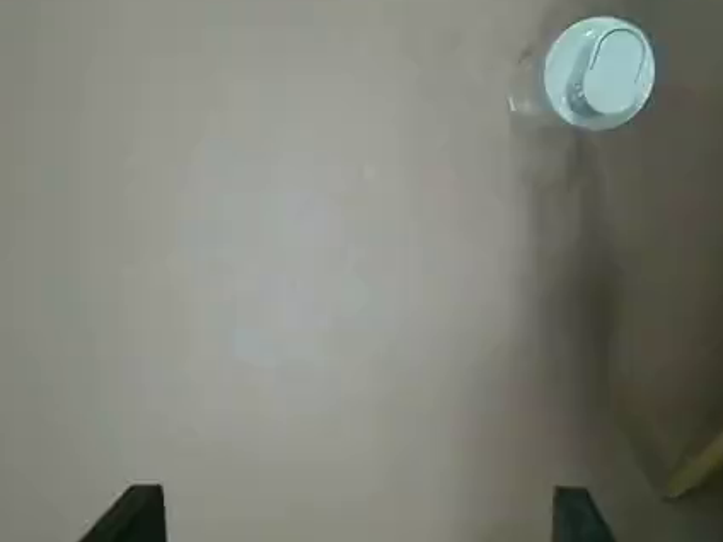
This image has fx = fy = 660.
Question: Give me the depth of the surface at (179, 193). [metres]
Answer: 0.628

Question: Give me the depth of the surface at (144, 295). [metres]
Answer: 0.655

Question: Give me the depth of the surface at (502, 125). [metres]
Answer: 0.582

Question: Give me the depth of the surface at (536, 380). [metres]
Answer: 0.632

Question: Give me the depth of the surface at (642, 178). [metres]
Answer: 0.579

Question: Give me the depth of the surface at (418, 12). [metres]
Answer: 0.569

